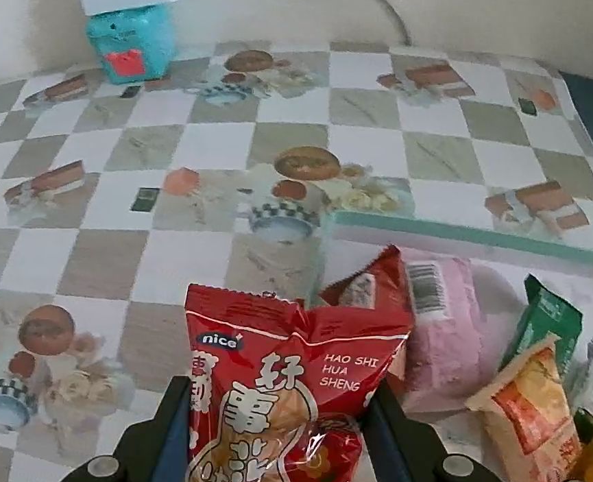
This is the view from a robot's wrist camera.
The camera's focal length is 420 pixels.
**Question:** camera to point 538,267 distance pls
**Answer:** Depth: 0.278 meters.

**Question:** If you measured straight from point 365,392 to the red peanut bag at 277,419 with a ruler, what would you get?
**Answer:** approx 0.024 meters

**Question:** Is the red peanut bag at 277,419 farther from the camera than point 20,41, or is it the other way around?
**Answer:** Point 20,41 is the more distant one.

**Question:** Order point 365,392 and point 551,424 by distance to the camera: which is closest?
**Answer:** Point 365,392 sits closer.

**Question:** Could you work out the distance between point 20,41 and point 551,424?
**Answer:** I get 0.679 meters.

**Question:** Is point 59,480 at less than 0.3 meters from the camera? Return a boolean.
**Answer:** True

